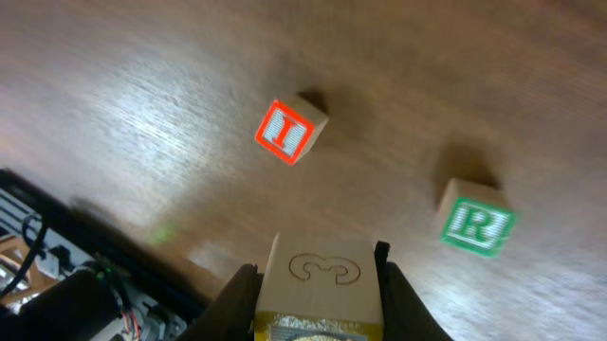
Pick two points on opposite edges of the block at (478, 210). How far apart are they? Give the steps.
Physical size ~ 3.9 cm
Opposite edges: (465, 248), (487, 187)
Apparent size = sqrt((487 - 465)**2 + (248 - 187)**2) = 65 px
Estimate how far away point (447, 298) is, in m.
0.225
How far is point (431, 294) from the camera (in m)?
0.228
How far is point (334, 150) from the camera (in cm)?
21.7
